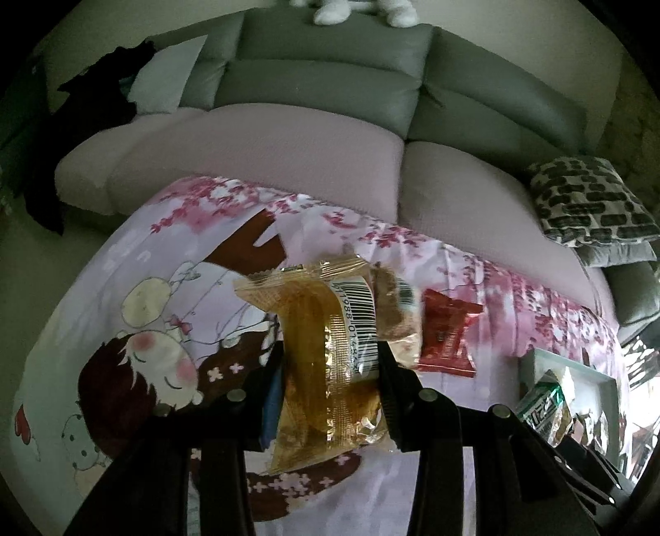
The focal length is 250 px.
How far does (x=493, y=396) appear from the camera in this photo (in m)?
0.217

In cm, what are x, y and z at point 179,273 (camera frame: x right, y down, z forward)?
(-16.8, -1.2, 24.9)

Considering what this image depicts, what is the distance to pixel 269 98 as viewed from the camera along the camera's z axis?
72.1 centimetres

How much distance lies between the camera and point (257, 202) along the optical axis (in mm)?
343

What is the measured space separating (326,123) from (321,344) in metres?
0.716

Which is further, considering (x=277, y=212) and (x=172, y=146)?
(x=172, y=146)

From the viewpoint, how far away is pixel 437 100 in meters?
0.644

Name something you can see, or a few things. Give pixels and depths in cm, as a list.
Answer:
- amber pastry packet (330, 351): 9.6 cm

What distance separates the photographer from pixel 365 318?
0.342 ft

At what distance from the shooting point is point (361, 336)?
0.331ft

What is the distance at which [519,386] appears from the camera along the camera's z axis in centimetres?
22.6

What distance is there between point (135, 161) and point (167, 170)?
6.59 inches

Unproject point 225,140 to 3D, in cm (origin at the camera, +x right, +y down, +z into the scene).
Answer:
(-24.7, -34.3, 50.0)

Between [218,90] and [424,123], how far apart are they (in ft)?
2.721

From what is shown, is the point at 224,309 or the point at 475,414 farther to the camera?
the point at 224,309

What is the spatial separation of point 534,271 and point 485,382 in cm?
29.0

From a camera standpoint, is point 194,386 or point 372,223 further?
point 372,223

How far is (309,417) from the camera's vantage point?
98 mm
